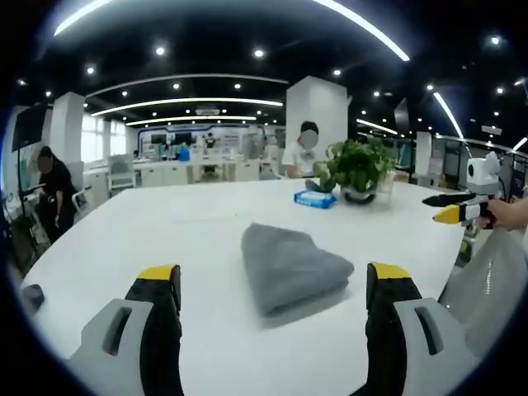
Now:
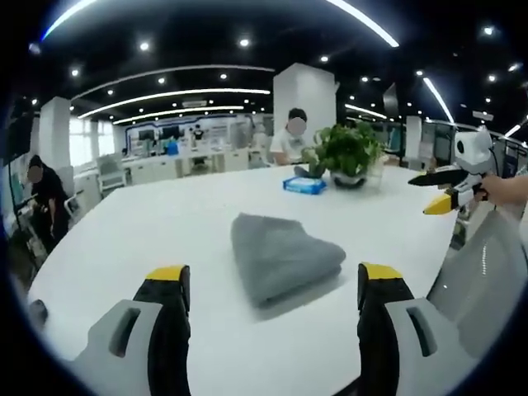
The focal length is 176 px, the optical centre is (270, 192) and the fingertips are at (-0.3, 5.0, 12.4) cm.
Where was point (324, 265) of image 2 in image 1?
[333, 277]
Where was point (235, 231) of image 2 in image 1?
[246, 240]
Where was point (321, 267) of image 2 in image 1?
[329, 279]
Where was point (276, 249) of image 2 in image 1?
[286, 260]
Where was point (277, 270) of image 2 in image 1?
[286, 280]
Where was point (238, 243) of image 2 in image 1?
[248, 253]
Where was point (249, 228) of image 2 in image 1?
[260, 238]
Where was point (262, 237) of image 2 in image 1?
[273, 247]
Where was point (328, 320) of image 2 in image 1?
[334, 331]
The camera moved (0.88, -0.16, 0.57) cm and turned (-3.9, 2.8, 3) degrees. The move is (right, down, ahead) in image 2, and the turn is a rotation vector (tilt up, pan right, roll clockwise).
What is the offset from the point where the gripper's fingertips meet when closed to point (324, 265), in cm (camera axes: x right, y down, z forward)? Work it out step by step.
Same point in image 1: (333, 277)
Lens distortion: too large to triangulate
Depth: about 25.0 cm
Right of the camera: about 8.4 cm
Down from the camera: about 11.5 cm
Offset = (right, down, depth) - fingertips = (8.4, 11.5, 25.0) - (-0.3, 5.0, 12.4) = (8.7, 6.5, 12.6) cm
Between the fingers? no
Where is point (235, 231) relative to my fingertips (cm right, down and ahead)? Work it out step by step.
Same point in image 1: (246, 240)
Lens distortion: small
Without the rotation = (246, 240) rotated by (3.9, -2.8, -3) degrees = (240, 229)
Disparity in x = 240 - 235 = 5 px, too small to triangulate
Depth: about 31.6 cm
Right of the camera: about -6.6 cm
Down from the camera: about 7.2 cm
Offset = (right, down, depth) - fingertips = (-6.6, 7.2, 31.6) - (-0.3, 5.0, 12.4) = (-6.3, 2.2, 19.2) cm
Between the fingers? no
